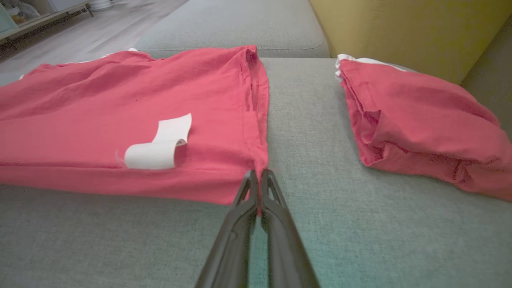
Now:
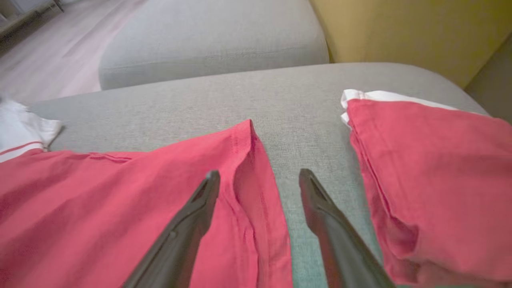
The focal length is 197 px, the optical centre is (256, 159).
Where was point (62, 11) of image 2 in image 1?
[92, 16]
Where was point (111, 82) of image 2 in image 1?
hidden
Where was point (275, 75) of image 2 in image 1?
[285, 59]
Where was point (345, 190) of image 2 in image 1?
[334, 119]
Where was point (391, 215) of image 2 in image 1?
[364, 111]
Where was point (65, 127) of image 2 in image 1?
hidden
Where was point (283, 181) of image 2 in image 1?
[287, 111]
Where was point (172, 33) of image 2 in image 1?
[201, 29]
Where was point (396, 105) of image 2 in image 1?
[375, 65]
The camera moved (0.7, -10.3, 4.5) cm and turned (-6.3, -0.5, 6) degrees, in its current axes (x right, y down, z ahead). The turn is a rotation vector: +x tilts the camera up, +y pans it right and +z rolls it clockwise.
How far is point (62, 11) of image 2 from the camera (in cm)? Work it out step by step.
In image 1: (92, 16)
Lens distortion: too large to triangulate
Depth by eye ≈ 202.7 cm
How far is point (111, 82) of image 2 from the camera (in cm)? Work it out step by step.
In image 1: hidden, so can't triangulate
Depth by eye ≈ 44.3 cm
